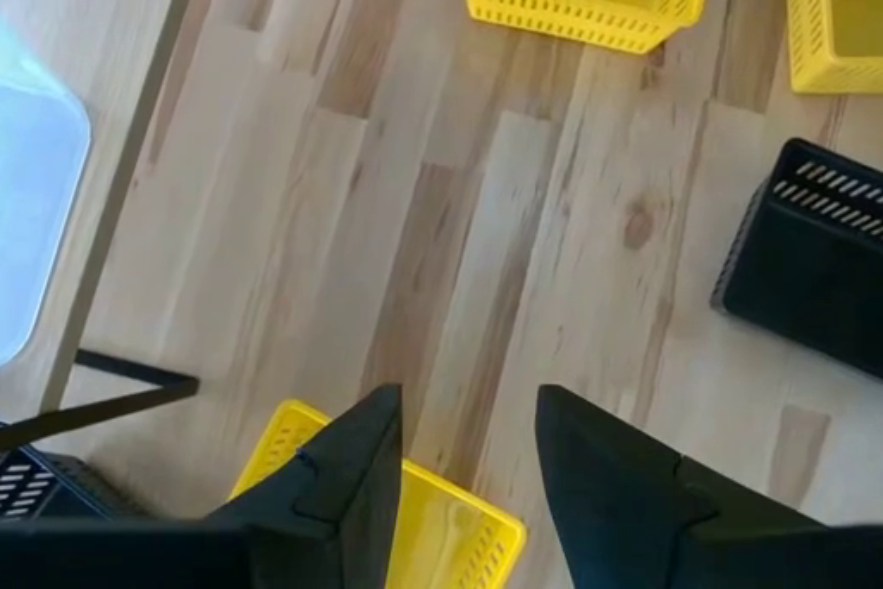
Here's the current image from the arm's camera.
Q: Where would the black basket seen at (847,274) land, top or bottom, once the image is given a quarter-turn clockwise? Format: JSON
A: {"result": "bottom"}
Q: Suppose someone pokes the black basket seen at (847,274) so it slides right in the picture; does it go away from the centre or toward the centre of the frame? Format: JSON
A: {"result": "away from the centre"}
